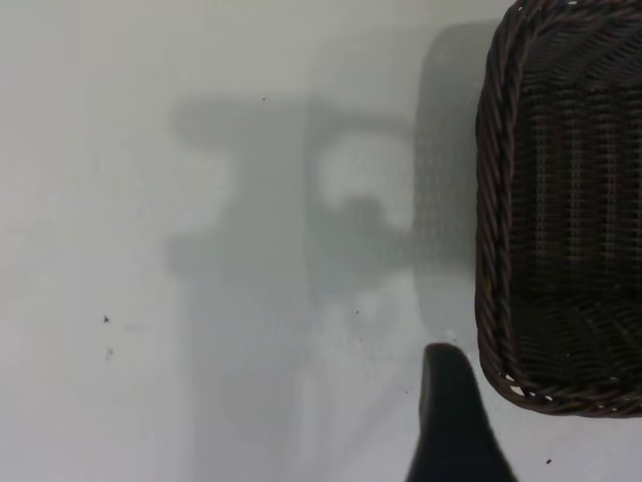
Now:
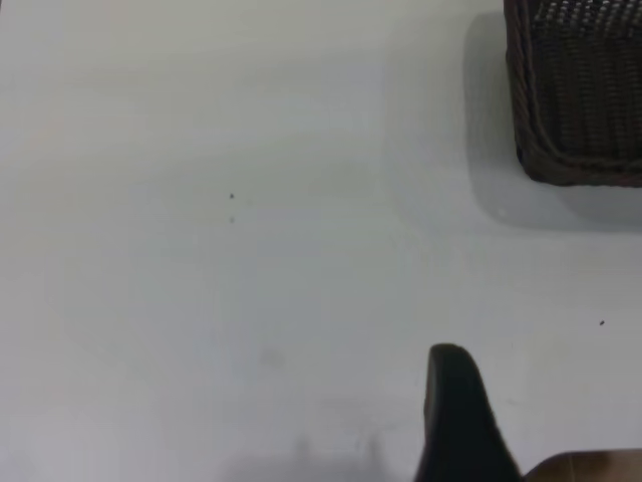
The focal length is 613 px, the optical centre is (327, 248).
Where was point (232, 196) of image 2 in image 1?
[108, 320]
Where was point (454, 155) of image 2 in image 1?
[398, 257]
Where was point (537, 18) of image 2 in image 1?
[530, 67]
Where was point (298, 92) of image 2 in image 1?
[188, 166]
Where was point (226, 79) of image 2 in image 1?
[80, 145]
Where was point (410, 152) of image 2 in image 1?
[342, 254]
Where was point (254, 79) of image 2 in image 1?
[122, 145]
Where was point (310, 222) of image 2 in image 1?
[213, 353]
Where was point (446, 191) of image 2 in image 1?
[385, 307]
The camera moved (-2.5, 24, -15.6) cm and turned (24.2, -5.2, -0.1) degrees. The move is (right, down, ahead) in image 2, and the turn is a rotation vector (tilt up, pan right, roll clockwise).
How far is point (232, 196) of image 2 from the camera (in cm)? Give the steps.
In image 1: (108, 320)
Lens distortion: small
Corrected for the turn = (108, 320) rotated by (-24.2, 5.2, 0.1) degrees = (141, 607)
Parallax in y = 607 − 196 = 411 px
Pixels from centre = 607 − 248 = 359 px
Depth = (focal length × move down − pixels from centre × move ahead) / parallax = (613 × 24 − 359 × (-15.6)) / 411 = (14712 − (-5600.4)) / 411 = 20312.4 / 411 = 49.4 cm
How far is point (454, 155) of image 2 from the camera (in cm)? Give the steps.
In image 1: (398, 257)
Lens distortion: small
Corrected for the turn = (398, 257) rotated by (-24.2, 5.2, 0.1) degrees = (466, 537)
Parallax in y = 537 − 155 = 382 px
Pixels from centre = 537 − 248 = 289 px
Depth = (focal length × move down − pixels from centre × move ahead) / parallax = (613 × 24 − 289 × (-15.6)) / 382 = (14712 − (-4508.4)) / 382 = 19220.4 / 382 = 50.3 cm
